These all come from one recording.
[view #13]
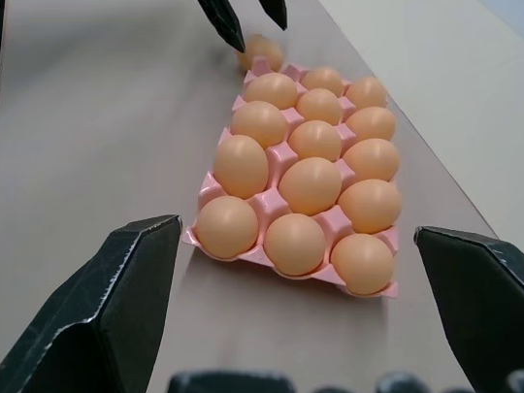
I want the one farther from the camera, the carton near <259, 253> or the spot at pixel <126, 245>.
carton near <259, 253>
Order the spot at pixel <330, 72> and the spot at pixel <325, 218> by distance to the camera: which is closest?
spot at pixel <325, 218>
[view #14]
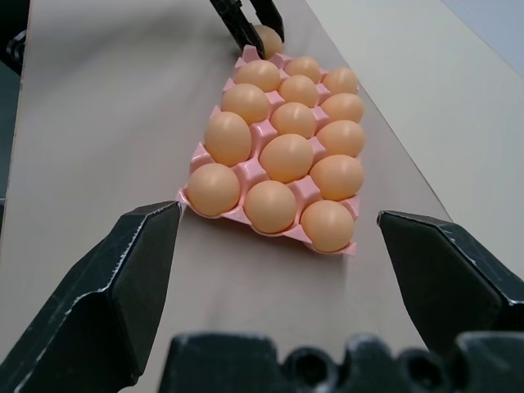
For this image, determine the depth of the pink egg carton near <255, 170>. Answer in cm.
25.2
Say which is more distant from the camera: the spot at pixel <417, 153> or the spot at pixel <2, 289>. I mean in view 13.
spot at pixel <417, 153>
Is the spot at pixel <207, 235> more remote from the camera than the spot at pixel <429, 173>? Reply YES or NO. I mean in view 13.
NO
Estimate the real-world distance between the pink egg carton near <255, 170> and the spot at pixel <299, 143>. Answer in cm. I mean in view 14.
4.1
